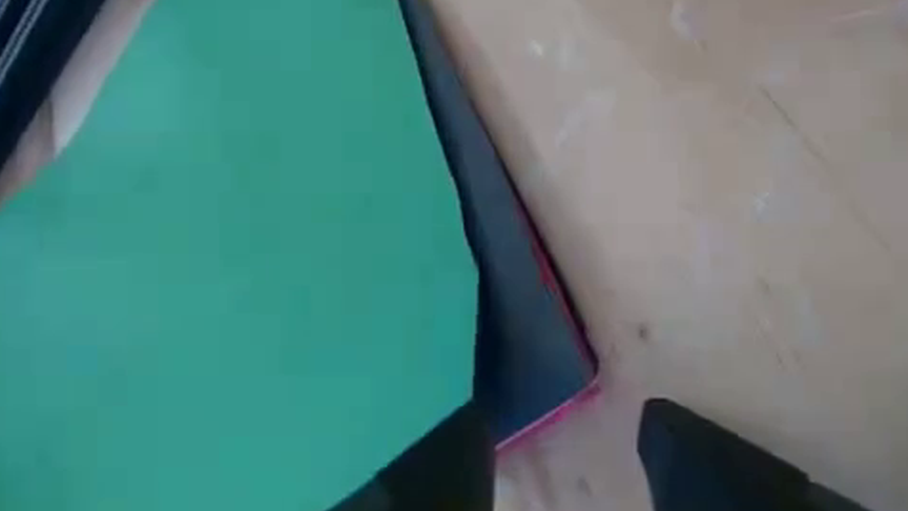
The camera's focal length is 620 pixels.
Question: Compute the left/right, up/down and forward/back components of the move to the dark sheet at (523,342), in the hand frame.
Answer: 0 inches left, 0 inches up, 1 inch forward.

